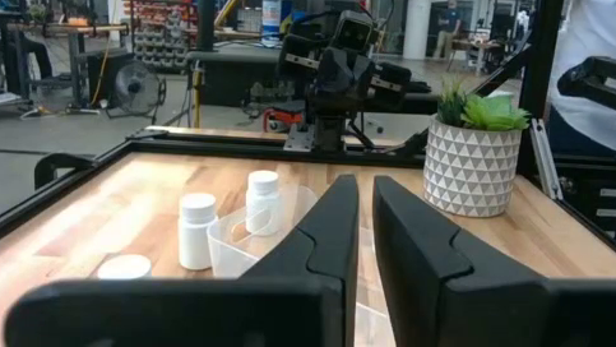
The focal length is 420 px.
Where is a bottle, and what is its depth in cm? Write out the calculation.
Location: (199, 217)
Edge pixels: (197, 194), (197, 269)
Span in pixels = 269 - 194 = 75 px
True span ≈ 8.1 cm
Depth = focal length * true span / span in pixels = 420 * 8.1 / 75 = 45.4 cm
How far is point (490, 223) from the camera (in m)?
0.588
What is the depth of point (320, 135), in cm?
78.9
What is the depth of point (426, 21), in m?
4.996
